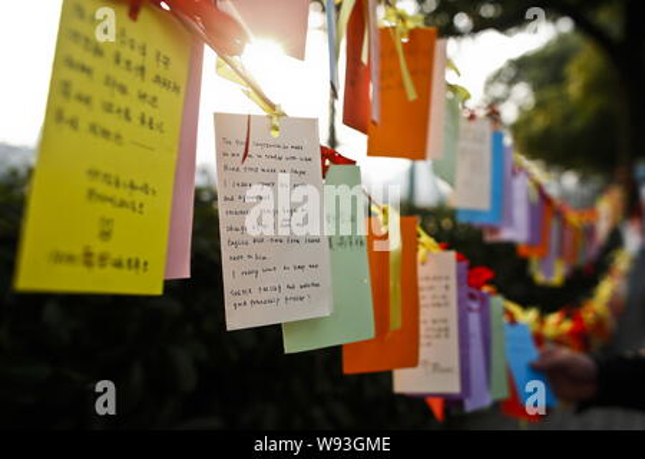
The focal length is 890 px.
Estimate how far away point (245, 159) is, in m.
0.60
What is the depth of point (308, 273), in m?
0.63
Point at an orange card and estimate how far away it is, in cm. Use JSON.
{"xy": [409, 330], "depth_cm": 73.3}
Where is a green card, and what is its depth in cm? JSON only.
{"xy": [341, 270], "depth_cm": 66.3}
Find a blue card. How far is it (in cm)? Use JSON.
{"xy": [495, 190], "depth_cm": 113.3}
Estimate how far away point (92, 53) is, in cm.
49.5
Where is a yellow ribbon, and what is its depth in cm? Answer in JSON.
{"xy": [394, 261], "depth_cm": 72.3}
